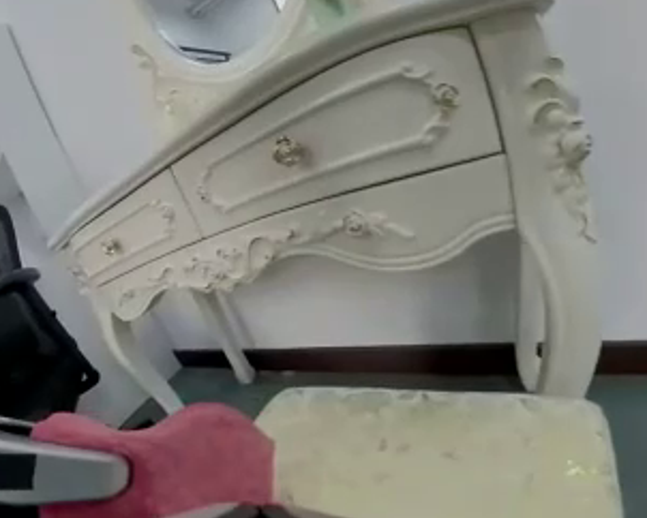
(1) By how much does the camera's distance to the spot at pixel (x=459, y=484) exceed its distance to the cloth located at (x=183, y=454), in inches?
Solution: 1 inch
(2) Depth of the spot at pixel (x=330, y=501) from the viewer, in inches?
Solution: 8 inches
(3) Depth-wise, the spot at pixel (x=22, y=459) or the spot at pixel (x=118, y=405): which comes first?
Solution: The spot at pixel (x=22, y=459)
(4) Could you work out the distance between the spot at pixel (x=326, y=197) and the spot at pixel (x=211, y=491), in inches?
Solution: 13 inches
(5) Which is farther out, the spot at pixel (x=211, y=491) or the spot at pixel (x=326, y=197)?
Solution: The spot at pixel (x=326, y=197)
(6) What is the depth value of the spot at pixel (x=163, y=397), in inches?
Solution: 32 inches
